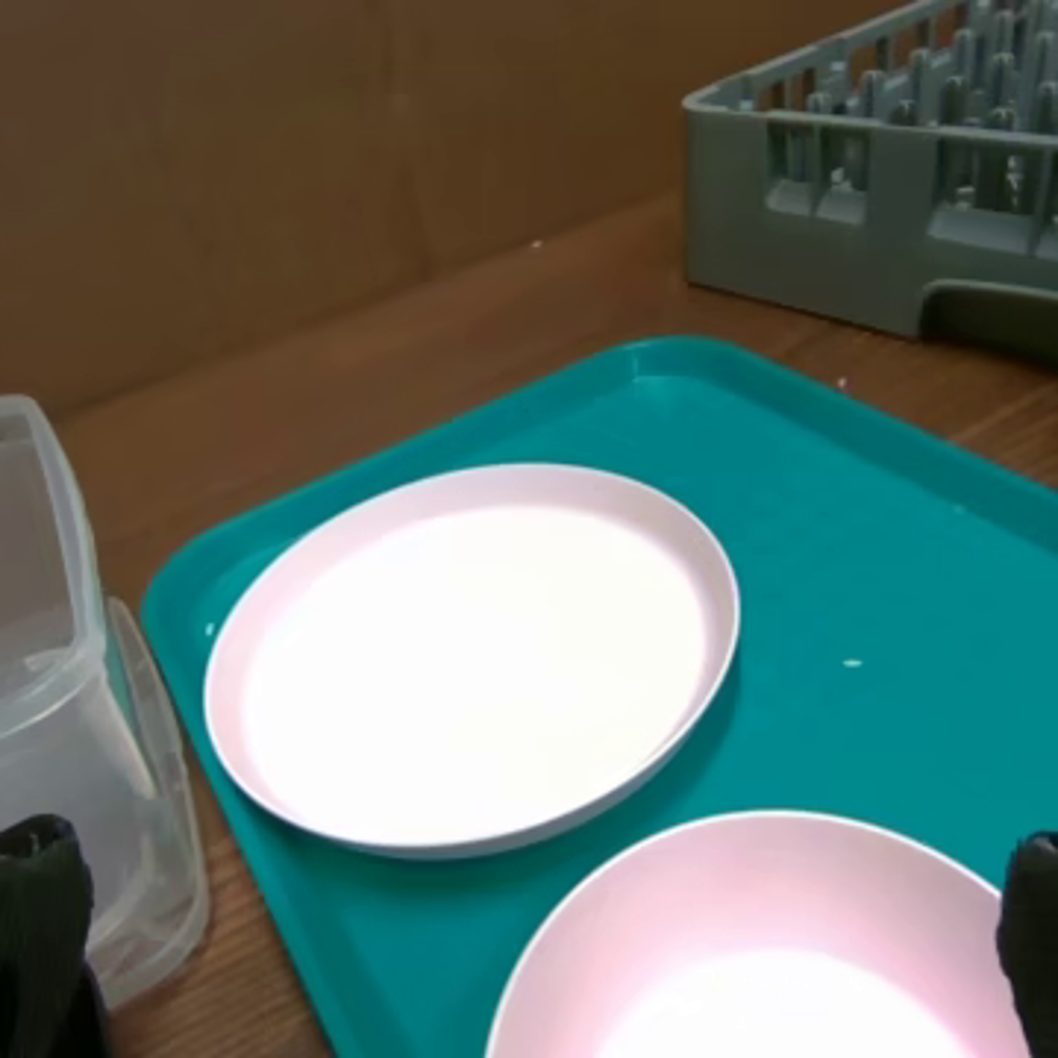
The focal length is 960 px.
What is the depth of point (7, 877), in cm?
8.1
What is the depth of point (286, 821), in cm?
27.6
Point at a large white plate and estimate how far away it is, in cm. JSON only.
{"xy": [477, 645], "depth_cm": 34.8}
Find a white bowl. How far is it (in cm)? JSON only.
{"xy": [777, 936], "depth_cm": 22.7}
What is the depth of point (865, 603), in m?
0.34
